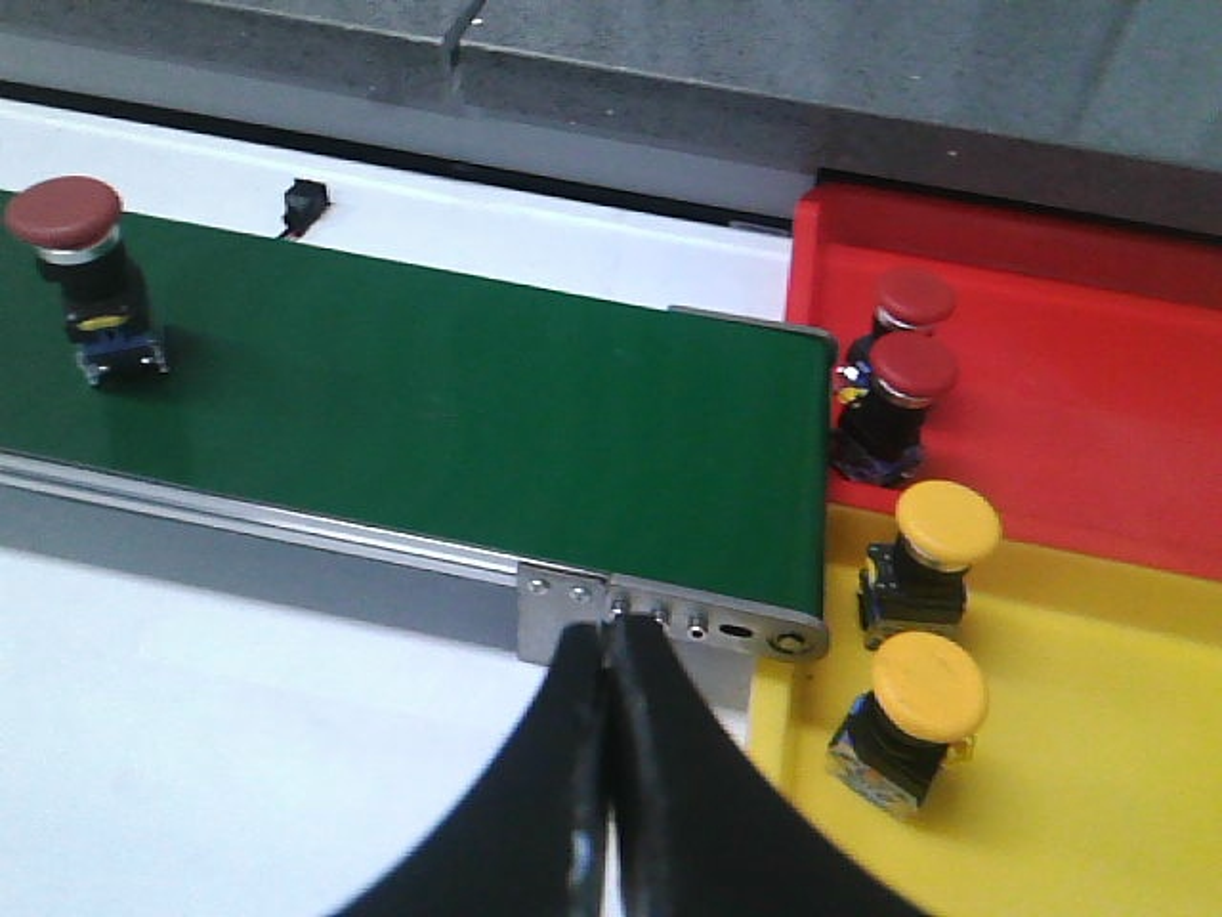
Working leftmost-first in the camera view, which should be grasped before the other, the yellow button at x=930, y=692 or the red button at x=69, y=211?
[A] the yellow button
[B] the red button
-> B
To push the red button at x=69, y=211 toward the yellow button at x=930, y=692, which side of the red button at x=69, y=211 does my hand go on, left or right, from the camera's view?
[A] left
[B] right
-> A
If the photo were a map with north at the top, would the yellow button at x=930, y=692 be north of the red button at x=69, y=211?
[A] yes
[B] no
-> B
